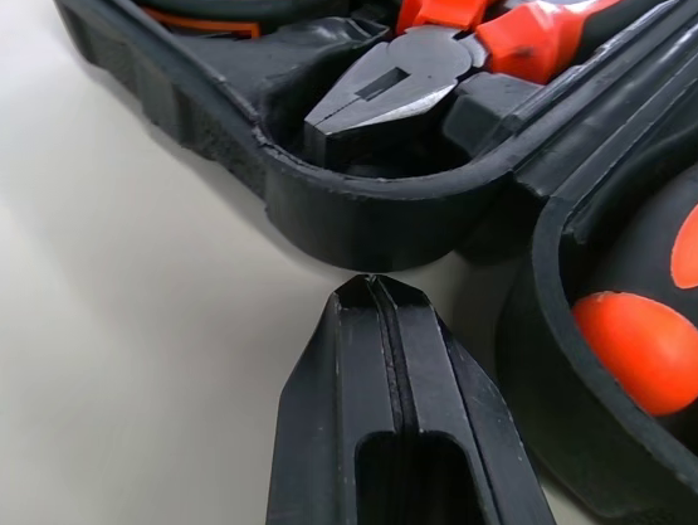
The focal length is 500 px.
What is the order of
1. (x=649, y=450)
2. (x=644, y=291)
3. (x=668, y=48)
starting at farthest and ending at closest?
(x=668, y=48) > (x=644, y=291) > (x=649, y=450)

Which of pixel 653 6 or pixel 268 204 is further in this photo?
pixel 653 6

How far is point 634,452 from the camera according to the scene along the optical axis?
0.063 metres

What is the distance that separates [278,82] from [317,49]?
0.015 m

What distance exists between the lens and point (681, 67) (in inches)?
4.07

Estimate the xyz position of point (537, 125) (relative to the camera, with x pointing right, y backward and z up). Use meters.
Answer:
(0.032, -0.084, 0.023)

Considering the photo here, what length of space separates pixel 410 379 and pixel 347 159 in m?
0.042

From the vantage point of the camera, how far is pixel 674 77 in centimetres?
10.1

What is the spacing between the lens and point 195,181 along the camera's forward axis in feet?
0.383

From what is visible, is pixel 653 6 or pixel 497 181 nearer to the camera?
pixel 497 181

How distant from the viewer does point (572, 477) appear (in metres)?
0.075

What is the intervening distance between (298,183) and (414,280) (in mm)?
42

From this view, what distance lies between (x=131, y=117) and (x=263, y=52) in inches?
1.80

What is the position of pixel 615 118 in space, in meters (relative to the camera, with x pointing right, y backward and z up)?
(0.047, -0.089, 0.026)

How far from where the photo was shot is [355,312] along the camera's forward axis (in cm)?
7.5

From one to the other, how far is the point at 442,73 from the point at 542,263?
43 mm

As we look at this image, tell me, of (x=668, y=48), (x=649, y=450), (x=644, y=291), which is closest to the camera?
(x=649, y=450)

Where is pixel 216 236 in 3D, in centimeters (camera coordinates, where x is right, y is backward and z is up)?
(-2.9, -10.9, 0.6)

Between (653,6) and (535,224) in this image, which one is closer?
(535,224)

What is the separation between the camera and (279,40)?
107 mm

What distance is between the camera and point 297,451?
0.059m

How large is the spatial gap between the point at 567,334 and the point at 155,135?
0.105 metres

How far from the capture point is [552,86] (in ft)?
0.300
